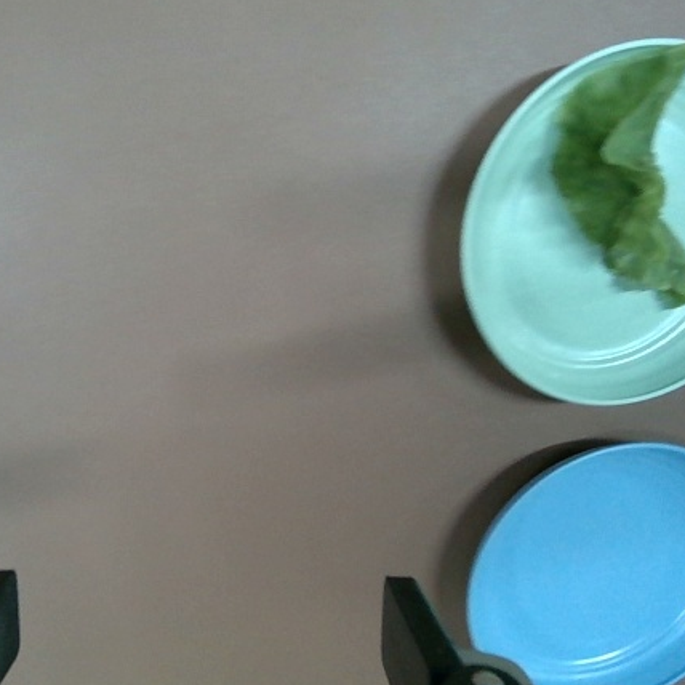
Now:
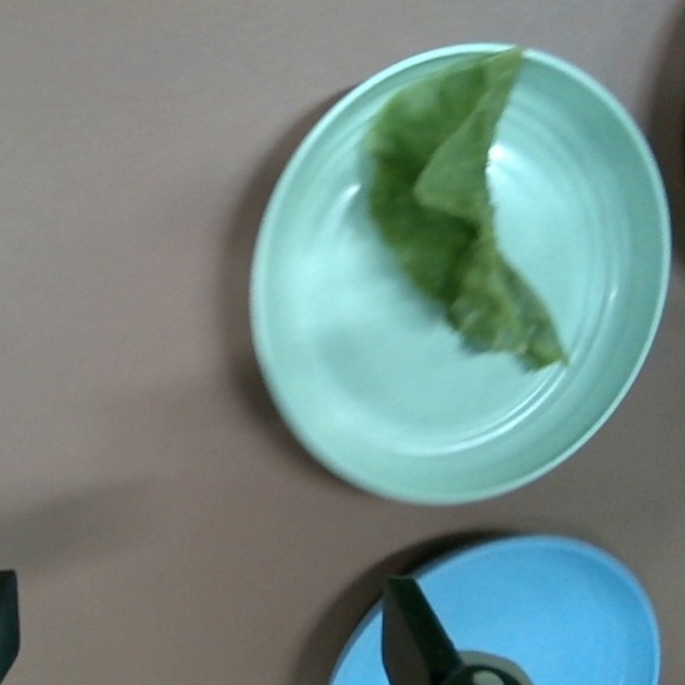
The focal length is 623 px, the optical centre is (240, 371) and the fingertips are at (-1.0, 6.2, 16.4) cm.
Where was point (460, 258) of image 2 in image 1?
[620, 211]
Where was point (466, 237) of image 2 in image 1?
[628, 194]
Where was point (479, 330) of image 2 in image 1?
[631, 269]
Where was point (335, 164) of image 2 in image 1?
[529, 131]
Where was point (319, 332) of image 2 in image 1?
[502, 265]
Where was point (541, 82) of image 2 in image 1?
out of view
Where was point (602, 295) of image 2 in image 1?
out of view
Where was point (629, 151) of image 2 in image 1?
out of view
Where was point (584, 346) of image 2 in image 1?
out of view
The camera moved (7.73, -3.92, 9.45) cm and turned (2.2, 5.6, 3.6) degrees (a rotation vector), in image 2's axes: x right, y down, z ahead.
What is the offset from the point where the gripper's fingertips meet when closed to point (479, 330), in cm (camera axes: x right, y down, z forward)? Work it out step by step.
In image 1: (631, 269)
Lens distortion: too large to triangulate
Depth by eye ≈ 28.3 cm
Right of the camera = (x − centre x) × depth ÷ focal length = (479 − 240) × 28.3 ÷ 623 = 10.9 cm
Down from the camera = (y − centre y) × depth ÷ focal length = (330 − 371) × 28.3 ÷ 623 = -1.9 cm
From the fingertips = (right, down, depth) − fingertips = (10.9, -1.9, 28.3) − (-1.0, 6.2, 16.4) = (11.9, -8.1, 11.9) cm
If I closed now, would that point be between the fingertips? no
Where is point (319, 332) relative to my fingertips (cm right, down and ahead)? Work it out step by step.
In image 1: (502, 265)
Lens distortion: small
With the camera's turn undone = (502, 265) rotated by (-2.2, -5.6, -3.6) degrees = (426, 279)
Shift in x = 426 − 319 = 107 px
Pixels from centre = 426 − 240 = 186 px
Depth = (focal length × move right − pixels from centre × move ahead) ÷ shift = (623 × 7.73 − 186 × 9.45) ÷ 107 = (4815.79 − 1757.7) ÷ 107 = 3058.09 ÷ 107 = 28.6 cm
Right of the camera = (x − centre x) × depth ÷ focal length = (319 − 240) × 28.6 ÷ 623 = 3.6 cm
Down from the camera = (y − centre y) × depth ÷ focal length = (332 − 371) × 28.6 ÷ 623 = -1.8 cm
From the fingertips = (right, down, depth) − fingertips = (3.6, -1.8, 28.6) − (-1.0, 6.2, 16.4) = (4.6, -8.0, 12.2) cm
If I closed now, would that point be between the fingertips? no
